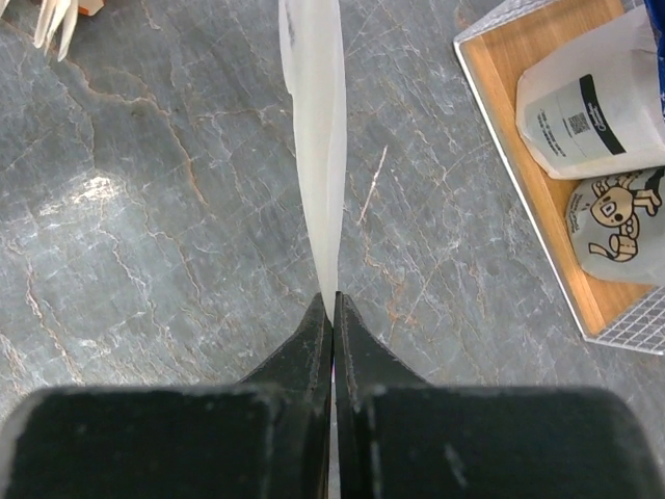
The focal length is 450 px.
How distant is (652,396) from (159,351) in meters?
0.48

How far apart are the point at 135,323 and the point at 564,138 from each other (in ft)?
1.13

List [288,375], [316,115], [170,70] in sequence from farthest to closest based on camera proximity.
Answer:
[170,70] > [316,115] > [288,375]

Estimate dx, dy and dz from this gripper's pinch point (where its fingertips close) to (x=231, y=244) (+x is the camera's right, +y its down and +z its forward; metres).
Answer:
(-0.073, -0.021, 0.173)

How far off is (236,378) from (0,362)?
0.478 ft

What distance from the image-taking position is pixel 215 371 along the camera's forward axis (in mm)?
318

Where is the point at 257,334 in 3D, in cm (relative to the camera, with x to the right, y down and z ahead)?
(-5.5, 6.2, 32.7)

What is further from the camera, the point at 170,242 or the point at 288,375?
the point at 170,242

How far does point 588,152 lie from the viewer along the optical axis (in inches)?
13.31

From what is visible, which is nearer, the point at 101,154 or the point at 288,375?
the point at 288,375

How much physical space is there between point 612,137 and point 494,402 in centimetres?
34.9

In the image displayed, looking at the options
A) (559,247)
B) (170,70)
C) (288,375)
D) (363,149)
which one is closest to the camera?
(288,375)

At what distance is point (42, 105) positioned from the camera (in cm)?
28.6

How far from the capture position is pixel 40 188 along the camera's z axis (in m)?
0.28

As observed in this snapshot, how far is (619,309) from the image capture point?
1.391 feet

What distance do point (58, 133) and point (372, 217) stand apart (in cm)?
22.5

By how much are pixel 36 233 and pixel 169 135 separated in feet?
0.34

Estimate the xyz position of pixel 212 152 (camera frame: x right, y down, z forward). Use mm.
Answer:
(-85, -69, 319)

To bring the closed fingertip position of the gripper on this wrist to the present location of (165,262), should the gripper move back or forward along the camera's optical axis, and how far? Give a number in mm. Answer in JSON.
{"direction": "forward", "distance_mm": 159}

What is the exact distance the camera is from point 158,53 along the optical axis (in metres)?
0.31

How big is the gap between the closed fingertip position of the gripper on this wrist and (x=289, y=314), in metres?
0.19

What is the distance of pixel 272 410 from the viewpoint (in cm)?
3.7

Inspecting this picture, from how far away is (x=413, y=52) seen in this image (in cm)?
37.0

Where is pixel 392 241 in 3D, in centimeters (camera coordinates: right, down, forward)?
(4.8, -0.6, 36.2)

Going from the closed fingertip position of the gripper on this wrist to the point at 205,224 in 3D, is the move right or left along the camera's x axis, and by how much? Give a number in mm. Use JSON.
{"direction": "left", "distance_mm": 90}

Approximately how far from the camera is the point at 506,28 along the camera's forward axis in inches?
15.26

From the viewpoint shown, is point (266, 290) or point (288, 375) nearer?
point (288, 375)
